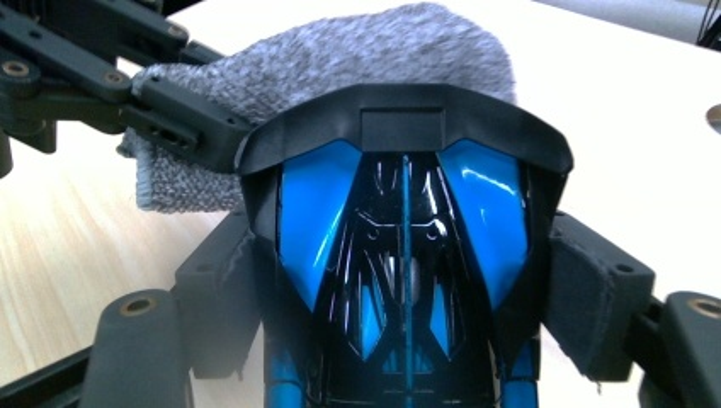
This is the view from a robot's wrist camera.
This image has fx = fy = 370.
Input: Does the point at (21,119) appear closer to the camera than the point at (461,147) in this picture? Answer yes or no.
Output: no
Input: Does the point at (699,58) appear closer to the camera than the point at (403,293) in this picture? Answer yes or no.
Output: no
Input: Does the point at (623,218) appear closer to the camera than the point at (113,118) in this picture? Answer yes or no.
Output: no
Input: What's the depth of the point at (677,145) in this frame? (in cm)
Output: around 25.3 centimeters
Input: Tell me how far it is between the point at (461,147) and the point at (21,119). (in cm)
Output: around 13.2 centimeters
